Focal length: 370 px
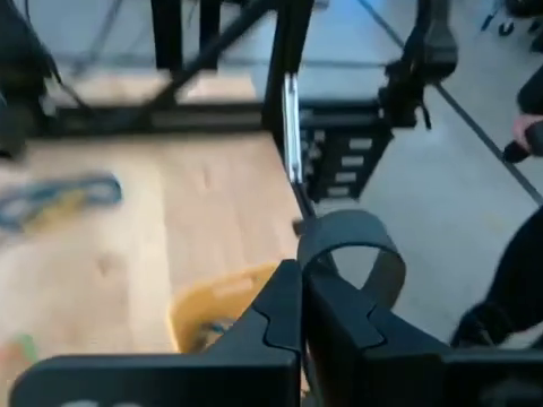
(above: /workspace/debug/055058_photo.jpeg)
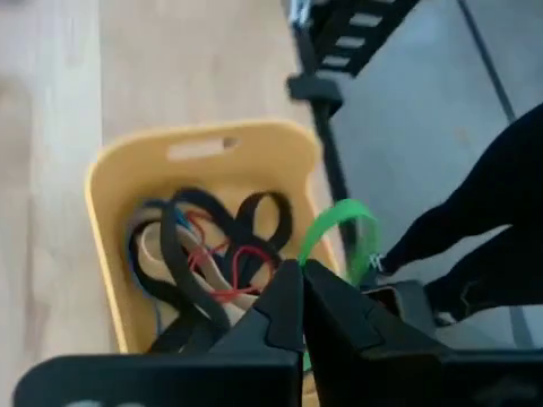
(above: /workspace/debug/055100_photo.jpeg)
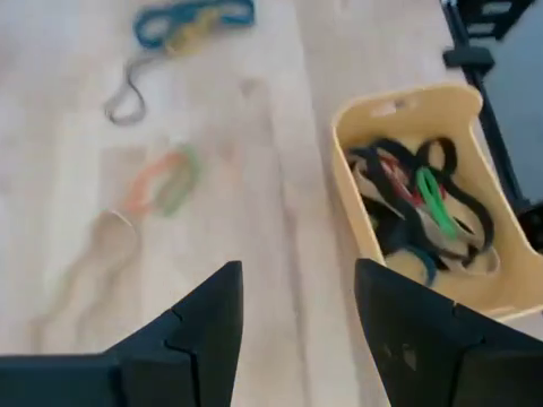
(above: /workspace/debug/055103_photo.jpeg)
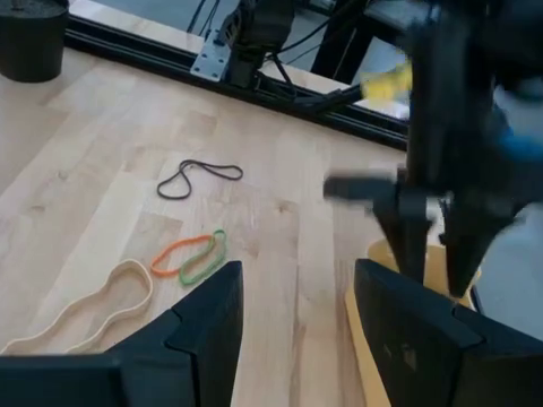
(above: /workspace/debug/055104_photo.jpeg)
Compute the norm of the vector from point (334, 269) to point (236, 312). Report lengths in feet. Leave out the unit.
1.2
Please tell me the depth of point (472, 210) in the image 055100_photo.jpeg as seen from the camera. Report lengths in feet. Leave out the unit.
3.0
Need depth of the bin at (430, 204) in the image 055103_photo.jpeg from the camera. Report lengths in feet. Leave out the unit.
1.1
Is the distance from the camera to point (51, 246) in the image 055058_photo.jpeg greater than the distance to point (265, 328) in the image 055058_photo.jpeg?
yes
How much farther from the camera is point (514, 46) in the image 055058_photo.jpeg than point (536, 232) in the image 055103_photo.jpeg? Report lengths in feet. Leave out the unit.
9.7
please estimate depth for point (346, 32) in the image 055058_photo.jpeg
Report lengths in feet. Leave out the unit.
9.5
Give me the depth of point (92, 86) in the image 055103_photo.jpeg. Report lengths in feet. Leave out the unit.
1.4
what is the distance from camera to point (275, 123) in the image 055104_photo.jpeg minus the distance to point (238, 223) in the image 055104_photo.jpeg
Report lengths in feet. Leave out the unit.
0.5
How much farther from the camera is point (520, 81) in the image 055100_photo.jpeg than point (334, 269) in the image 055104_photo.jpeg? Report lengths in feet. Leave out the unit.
5.3
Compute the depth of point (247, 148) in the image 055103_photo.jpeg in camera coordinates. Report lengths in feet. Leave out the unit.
1.3
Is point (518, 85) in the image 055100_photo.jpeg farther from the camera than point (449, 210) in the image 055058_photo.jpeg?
yes
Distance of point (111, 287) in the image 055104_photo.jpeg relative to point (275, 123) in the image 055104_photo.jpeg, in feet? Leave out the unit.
1.2
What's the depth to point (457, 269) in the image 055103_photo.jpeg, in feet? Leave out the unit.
1.1
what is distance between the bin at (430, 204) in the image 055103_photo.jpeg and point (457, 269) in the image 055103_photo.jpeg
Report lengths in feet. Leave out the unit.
0.2
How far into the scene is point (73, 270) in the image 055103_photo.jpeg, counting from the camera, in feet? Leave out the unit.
1.1
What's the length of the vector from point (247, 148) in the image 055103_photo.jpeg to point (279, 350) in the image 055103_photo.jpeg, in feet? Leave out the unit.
0.7
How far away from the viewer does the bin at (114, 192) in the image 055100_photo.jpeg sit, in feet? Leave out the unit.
0.7
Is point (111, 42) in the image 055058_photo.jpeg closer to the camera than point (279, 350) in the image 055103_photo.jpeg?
no
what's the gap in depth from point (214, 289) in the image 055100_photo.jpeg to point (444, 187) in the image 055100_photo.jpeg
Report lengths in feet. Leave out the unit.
4.4
